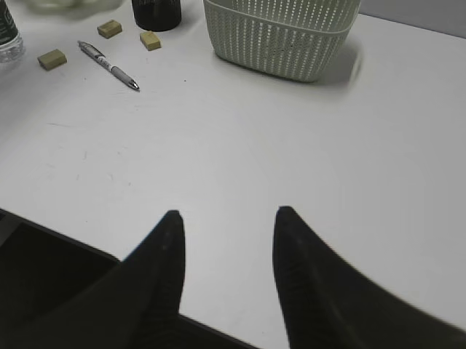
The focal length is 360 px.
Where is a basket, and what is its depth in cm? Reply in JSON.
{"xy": [280, 30], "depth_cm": 45.2}
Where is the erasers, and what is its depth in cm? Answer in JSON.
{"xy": [52, 59], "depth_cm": 51.3}
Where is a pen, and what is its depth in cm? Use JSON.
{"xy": [107, 63], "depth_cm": 52.0}
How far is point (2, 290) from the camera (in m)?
0.977
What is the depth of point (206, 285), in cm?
33.5
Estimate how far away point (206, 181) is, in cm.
40.6
